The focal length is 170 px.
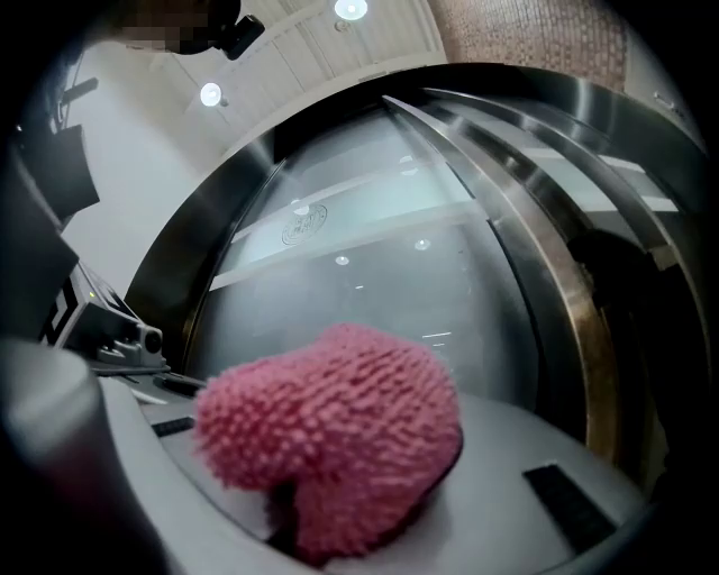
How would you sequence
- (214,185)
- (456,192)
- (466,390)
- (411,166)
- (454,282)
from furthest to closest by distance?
(214,185)
(411,166)
(456,192)
(454,282)
(466,390)

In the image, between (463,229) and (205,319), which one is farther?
(205,319)

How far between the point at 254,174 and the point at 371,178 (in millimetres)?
749

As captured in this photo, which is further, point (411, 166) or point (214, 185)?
point (214, 185)

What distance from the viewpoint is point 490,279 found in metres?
0.195

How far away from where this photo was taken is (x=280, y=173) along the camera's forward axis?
29.76 inches

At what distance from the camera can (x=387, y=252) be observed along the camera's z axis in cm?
27.0

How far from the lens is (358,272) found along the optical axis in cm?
27.2

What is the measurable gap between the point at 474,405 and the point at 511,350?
0.075 meters

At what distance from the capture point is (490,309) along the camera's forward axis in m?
0.180

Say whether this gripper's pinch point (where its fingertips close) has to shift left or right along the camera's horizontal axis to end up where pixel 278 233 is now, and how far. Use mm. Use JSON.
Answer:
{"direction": "left", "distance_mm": 216}

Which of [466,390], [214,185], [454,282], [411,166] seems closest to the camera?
[466,390]

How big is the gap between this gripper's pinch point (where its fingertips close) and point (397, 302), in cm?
13.6

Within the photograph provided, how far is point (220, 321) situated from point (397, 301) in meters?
0.423

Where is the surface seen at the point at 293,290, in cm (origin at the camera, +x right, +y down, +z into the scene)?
(-12.2, 0.9, 30.4)

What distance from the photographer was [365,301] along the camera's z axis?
24.3 cm

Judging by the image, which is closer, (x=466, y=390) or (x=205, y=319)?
(x=466, y=390)

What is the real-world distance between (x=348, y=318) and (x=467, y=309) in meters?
0.160

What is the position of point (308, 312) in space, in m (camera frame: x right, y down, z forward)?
(-0.083, 0.044, 0.268)

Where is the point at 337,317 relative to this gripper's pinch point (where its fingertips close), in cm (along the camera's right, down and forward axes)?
(-2.4, -0.7, 13.8)

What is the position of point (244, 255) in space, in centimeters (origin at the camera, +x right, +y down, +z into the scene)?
(-34.2, -9.0, 44.5)

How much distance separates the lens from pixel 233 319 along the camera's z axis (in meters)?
0.335

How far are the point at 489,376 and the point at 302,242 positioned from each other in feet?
1.319

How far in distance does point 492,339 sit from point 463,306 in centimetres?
5.5

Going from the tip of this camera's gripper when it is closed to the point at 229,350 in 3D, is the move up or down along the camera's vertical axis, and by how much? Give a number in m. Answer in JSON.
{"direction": "down", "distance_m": 0.085}

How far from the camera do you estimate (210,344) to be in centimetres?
33.1

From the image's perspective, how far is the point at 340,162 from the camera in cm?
53.7
